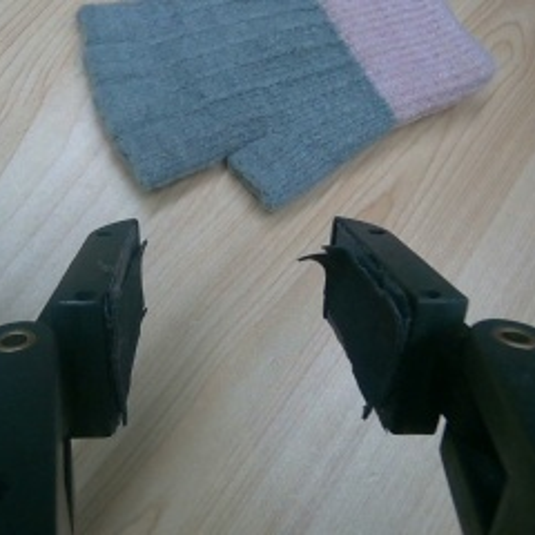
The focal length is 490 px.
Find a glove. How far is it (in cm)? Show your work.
Position in the image: (266, 83)
Opposite edges: (96, 104), (451, 104)
Apparent size = 451 − 96 = 355 px
True size ≈ 14.7 cm
Distance from the camera = focal length × true size ÷ apparent size = 490 × 14.7 ÷ 355 = 20.3 cm
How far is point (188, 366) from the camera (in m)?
0.165
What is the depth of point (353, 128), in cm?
19.4
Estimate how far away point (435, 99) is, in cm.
20.2
